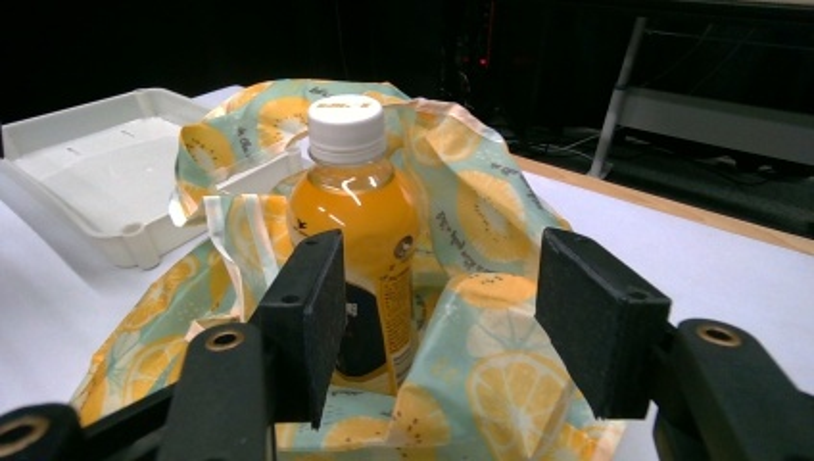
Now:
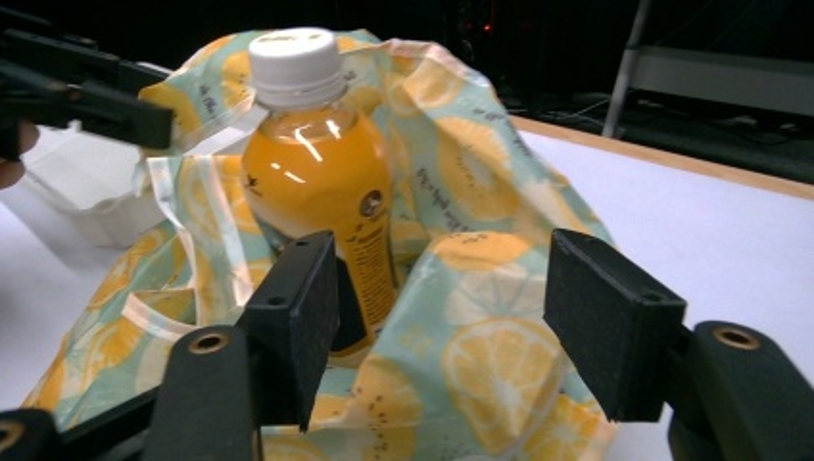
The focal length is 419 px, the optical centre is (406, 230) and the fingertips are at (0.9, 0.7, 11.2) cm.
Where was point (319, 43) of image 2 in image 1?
[370, 112]
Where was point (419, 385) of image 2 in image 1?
[448, 410]
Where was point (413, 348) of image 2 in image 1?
[442, 377]
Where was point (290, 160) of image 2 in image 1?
[335, 206]
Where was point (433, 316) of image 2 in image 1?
[458, 349]
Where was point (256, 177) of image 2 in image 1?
[305, 221]
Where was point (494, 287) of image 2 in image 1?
[509, 323]
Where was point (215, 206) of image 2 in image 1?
[258, 241]
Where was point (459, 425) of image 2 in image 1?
[477, 446]
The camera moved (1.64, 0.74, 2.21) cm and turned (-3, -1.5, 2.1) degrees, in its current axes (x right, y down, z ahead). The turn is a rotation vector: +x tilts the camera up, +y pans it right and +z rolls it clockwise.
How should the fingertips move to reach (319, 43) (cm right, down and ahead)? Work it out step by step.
In image 1: (370, 112)
Lens distortion: small
Without the rotation = (370, 112) rotated by (3, 1.5, -2.1) degrees = (376, 89)
Shift in x = 376 − 319 = 57 px
Pixels from centre = 376 − 406 = -30 px
Depth = (focal length × move right − pixels from centre × move ahead) / shift = (419 × 1.64 − (-30) × 2.21) / 57 = (687.16 − (-66.3)) / 57 = 753.46 / 57 = 13.2 cm
Right of the camera = (x − centre x) × depth / focal length = (319 − 406) × 13.2 / 419 = -2.7 cm
Down from the camera = (y − centre y) × depth / focal length = (43 − 230) × 13.2 / 419 = -5.9 cm
From the fingertips = (right, down, depth) − fingertips = (-2.7, -5.9, 13.2) − (0.9, 0.7, 11.2) = (-3.6, -6.6, 2.0) cm
Between the fingers? no
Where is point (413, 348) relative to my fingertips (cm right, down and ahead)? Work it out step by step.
In image 1: (442, 377)
Lens distortion: small
Without the rotation = (442, 377) rotated by (3, 1.5, -2.1) degrees = (457, 352)
Shift in x = 457 − 413 = 44 px
Pixels from centre = 457 − 406 = 51 px
Depth = (focal length × move right − pixels from centre × move ahead) / shift = (419 × 1.64 − 51 × 2.21) / 44 = (687.16 − 112.71) / 44 = 574.45 / 44 = 13.1 cm
Right of the camera = (x − centre x) × depth / focal length = (413 − 406) × 13.1 / 419 = 0.2 cm
Down from the camera = (y − centre y) × depth / focal length = (348 − 230) × 13.1 / 419 = 3.7 cm
From the fingertips = (right, down, depth) − fingertips = (0.2, 3.7, 13.1) − (0.9, 0.7, 11.2) = (-0.7, 3.0, 1.9) cm
Between the fingers? no
